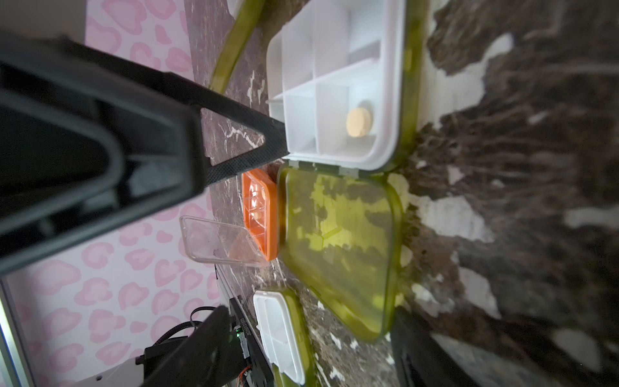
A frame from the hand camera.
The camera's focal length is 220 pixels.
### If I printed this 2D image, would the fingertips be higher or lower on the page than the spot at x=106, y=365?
The fingertips are higher in the 2D image.

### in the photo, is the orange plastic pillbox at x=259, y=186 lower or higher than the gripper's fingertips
In the photo, the orange plastic pillbox at x=259, y=186 appears higher than the gripper's fingertips.

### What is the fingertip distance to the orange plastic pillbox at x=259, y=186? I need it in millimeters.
I'd put it at 110 mm.

